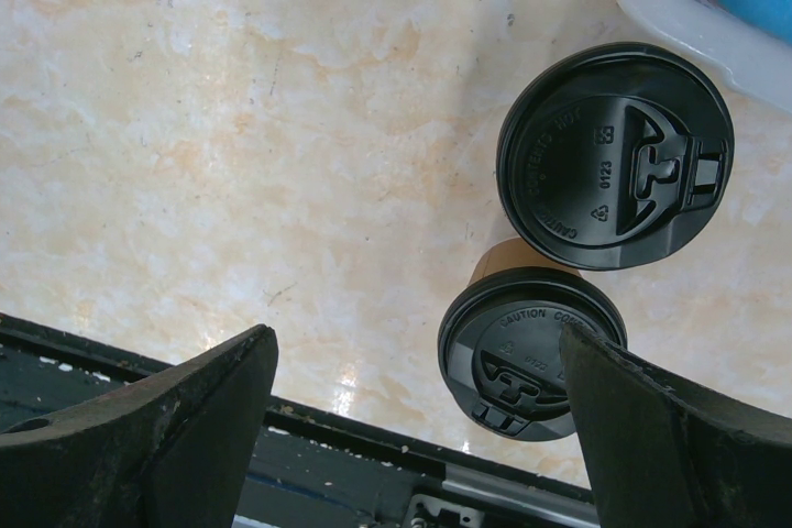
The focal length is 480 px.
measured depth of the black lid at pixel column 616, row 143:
0.18m
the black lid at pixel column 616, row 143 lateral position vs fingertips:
Right by 0.07m
